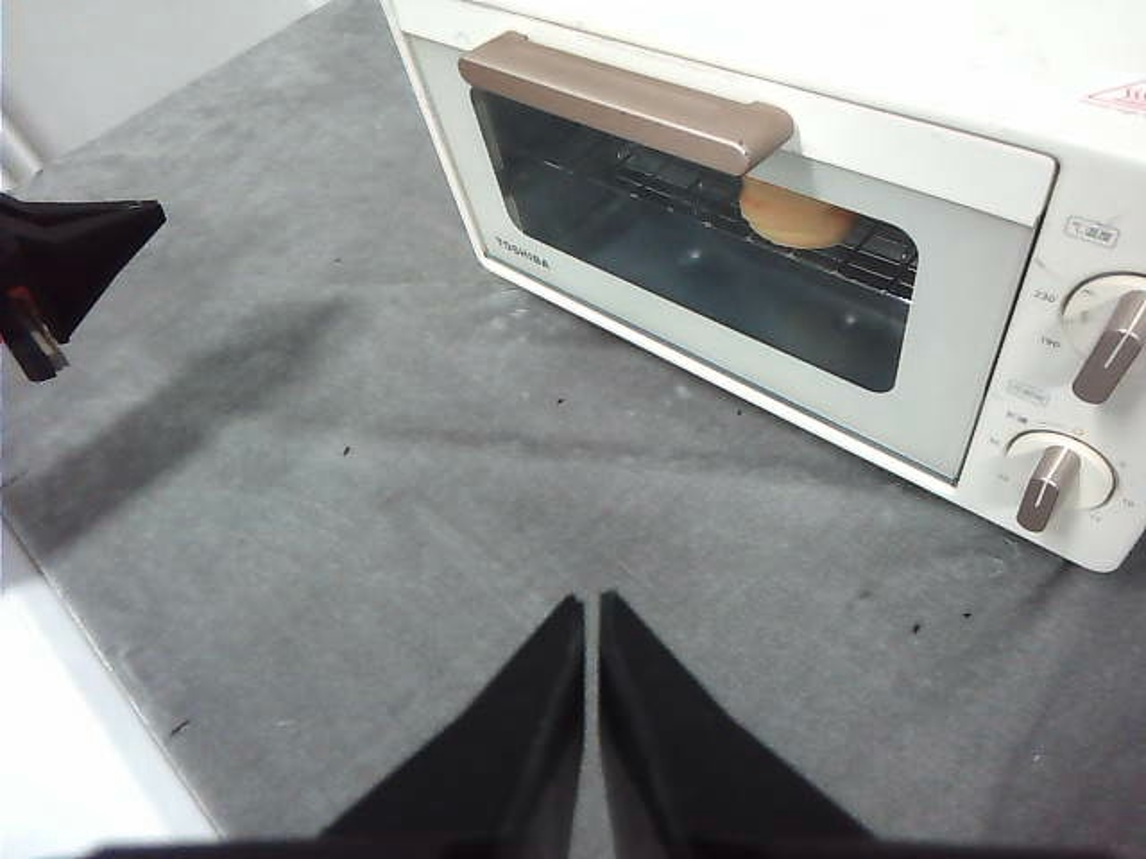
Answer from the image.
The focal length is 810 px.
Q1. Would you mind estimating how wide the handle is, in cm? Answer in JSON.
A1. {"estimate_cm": 2.4}

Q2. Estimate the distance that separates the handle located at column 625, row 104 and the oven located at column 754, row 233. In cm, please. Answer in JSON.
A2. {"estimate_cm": 9.5}

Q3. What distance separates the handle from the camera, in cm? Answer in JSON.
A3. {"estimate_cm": 27.9}

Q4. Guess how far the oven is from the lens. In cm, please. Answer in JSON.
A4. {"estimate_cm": 34.8}

